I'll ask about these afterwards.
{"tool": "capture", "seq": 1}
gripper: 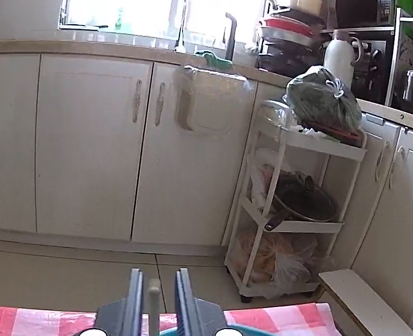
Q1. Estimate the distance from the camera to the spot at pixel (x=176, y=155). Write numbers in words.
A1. One hundred four centimetres.

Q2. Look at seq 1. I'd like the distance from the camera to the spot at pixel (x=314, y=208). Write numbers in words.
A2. One hundred four centimetres.

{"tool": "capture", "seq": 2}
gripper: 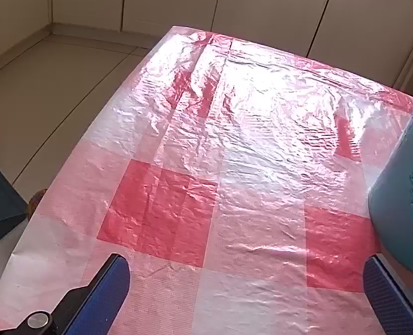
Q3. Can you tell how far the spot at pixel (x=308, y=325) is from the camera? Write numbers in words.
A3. Thirteen centimetres.

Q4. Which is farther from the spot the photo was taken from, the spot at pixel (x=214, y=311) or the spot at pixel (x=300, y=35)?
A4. The spot at pixel (x=300, y=35).

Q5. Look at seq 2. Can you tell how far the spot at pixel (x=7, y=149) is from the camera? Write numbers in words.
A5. Seventy-three centimetres.

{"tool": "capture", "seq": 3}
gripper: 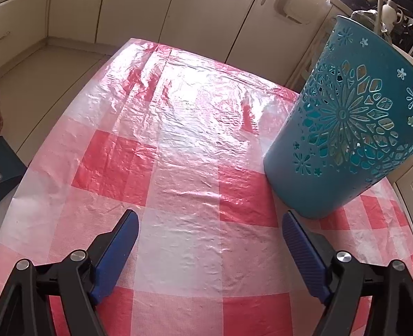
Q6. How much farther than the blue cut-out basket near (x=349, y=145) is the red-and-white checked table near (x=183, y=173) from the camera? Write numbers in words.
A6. Five centimetres.

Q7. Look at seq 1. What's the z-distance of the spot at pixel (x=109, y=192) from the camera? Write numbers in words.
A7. One hundred two centimetres.

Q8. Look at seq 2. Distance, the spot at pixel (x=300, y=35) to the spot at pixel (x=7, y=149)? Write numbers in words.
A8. One hundred one centimetres.

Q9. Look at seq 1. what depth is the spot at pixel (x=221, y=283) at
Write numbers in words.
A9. One hundred eight centimetres.

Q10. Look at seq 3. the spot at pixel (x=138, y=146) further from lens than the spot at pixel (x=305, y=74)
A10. No.

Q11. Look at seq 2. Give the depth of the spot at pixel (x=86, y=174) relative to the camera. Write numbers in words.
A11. Sixteen centimetres.

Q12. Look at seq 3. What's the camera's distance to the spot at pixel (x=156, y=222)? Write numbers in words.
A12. Fourteen centimetres.

